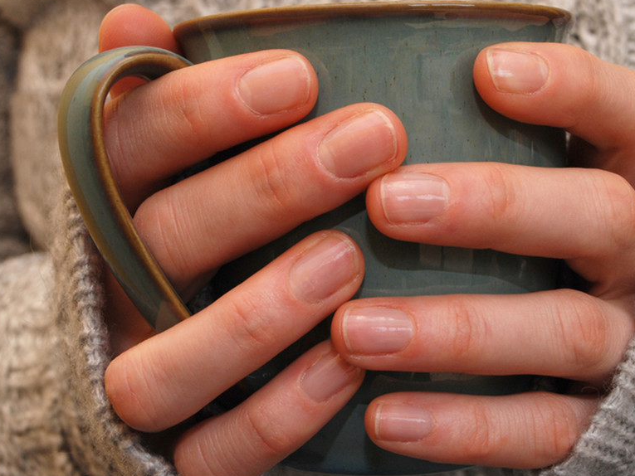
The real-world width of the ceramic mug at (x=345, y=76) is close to 10cm.
